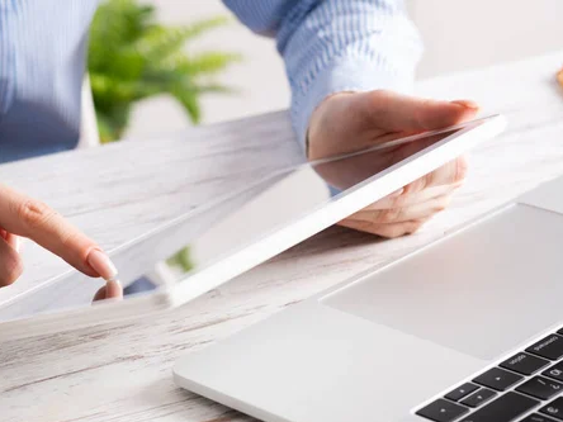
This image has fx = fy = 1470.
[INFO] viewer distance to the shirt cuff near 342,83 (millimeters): 819
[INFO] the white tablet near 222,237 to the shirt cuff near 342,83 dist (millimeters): 224
